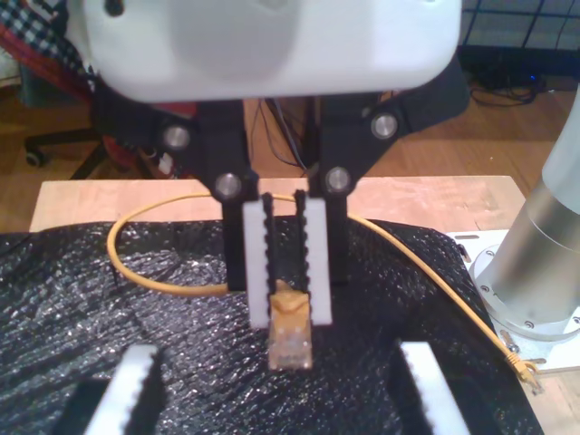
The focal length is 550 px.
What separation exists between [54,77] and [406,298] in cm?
87.6

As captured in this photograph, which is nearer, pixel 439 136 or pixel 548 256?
pixel 548 256

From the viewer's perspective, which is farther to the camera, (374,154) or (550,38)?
(550,38)

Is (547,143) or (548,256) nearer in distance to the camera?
(548,256)

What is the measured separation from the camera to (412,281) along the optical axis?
0.525m

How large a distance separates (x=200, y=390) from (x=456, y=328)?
23.1cm

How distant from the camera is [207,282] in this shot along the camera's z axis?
0.496 m

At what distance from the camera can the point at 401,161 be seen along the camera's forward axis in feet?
6.785

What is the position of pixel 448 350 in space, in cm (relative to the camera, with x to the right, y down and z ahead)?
(13.5, 11.0, 47.7)

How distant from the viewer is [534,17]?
243.3 cm

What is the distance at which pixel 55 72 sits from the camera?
3.530ft

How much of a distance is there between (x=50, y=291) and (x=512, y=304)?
447mm

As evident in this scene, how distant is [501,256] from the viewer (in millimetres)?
582

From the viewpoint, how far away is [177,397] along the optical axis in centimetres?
41.2

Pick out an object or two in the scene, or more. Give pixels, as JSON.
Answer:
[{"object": "plug", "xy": [290, 346]}]

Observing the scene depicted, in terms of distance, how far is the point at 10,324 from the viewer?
0.451m

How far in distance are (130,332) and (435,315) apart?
266mm

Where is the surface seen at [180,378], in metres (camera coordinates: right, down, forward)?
(-0.084, 0.120, 0.424)
